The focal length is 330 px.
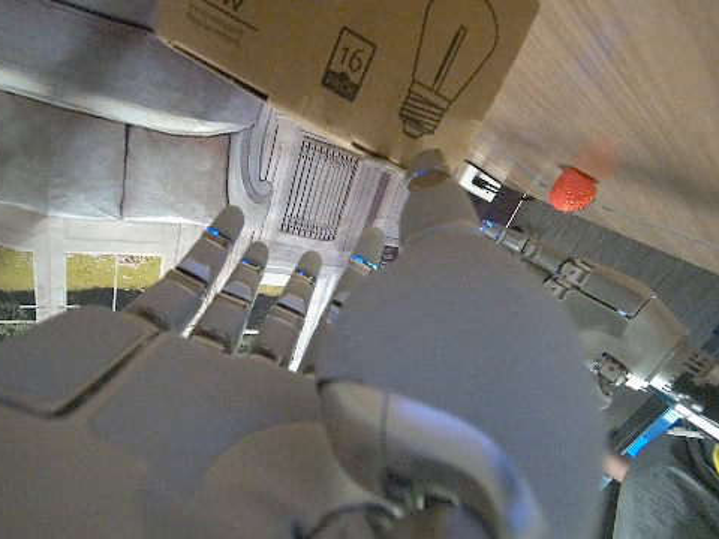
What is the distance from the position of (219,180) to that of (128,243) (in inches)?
7.62

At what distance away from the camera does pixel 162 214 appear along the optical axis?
0.564 meters

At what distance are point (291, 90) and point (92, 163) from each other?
496mm

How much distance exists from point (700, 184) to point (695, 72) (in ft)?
0.527

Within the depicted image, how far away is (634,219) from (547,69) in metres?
0.386

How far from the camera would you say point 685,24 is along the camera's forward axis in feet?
0.449

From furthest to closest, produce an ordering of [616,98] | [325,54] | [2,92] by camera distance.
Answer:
[2,92]
[616,98]
[325,54]

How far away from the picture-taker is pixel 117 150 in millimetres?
477

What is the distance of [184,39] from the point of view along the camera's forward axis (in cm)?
13.9

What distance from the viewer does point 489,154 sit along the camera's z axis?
1.930 feet

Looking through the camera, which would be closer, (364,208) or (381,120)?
(381,120)

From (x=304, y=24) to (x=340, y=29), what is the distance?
1.5 centimetres

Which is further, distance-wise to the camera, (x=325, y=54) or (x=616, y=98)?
(x=616, y=98)

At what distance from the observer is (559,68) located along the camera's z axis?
20.8 cm

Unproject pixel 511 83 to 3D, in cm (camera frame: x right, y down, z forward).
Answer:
(10.8, -12.4, 26.2)

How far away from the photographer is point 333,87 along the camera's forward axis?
0.150 meters

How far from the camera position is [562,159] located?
0.394 m

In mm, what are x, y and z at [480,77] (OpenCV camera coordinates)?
(51, -77, 155)

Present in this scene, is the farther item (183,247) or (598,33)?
(183,247)

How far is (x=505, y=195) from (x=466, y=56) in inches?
36.47

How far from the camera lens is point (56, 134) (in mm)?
444

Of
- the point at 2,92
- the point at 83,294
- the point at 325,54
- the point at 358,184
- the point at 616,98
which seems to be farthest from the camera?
the point at 358,184

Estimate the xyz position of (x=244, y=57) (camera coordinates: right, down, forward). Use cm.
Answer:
(-5.1, -8.6, 14.4)
